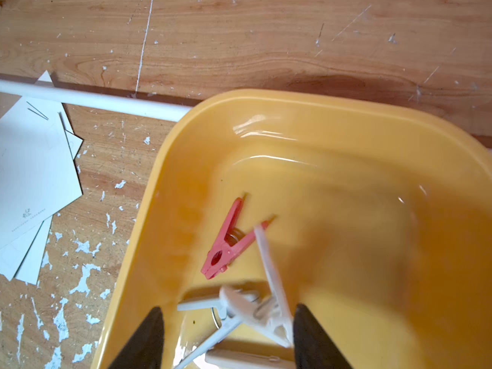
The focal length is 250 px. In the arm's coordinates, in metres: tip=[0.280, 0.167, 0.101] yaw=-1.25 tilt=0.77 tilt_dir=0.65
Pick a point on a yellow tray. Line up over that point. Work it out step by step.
Yellow tray: at (398, 233)
Spot straight below the gripper: (269, 286)
Gap right in the picture ≈ 0.081 m
Gap up in the picture ≈ 0.032 m
Picture right, in the arm's axes = (cos(yaw), sin(yaw)) = (cos(-1.25), sin(-1.25)) = (0.315, -0.949)
Picture up, in the arm's axes = (-sin(yaw), cos(yaw)) = (0.949, 0.315)
Move = gap right × picture right + gap up × picture up = 0.081 × (0.315, -0.949) + 0.032 × (0.949, 0.315) = (0.056, -0.067) m
Goal = tip + move = (0.280, 0.167) + (0.056, -0.067) = (0.336, 0.100) m
Distance to move = √(0.056² + (-0.067)²) = 0.087 m
Lined up before moving (within 0.02 m)? 0.087 ≥ 0.02, so no
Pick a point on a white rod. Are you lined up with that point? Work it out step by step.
White rod: at (156, 110)
Spot straight below the gripper: (269, 286)
Gap right in the picture ≈ -0.086 m
Gap up in the picture ≈ 0.125 m
Picture right, in the arm's axes = (cos(yaw), sin(yaw)) = (cos(-1.25), sin(-1.25)) = (0.315, -0.949)
Picture up, in the arm's axes = (-sin(yaw), cos(yaw)) = (0.949, 0.315)
Move = gap right × picture right + gap up × picture up = -0.086 × (0.315, -0.949) + 0.125 × (0.949, 0.315) = (0.092, 0.121) m
Goal = tip + move = (0.280, 0.167) + (0.092, 0.121) = (0.372, 0.288) m
Distance to move = √(0.092² + 0.121²) = 0.152 m
Lined up (within 0.02 m)? 0.152 ≥ 0.02, so no
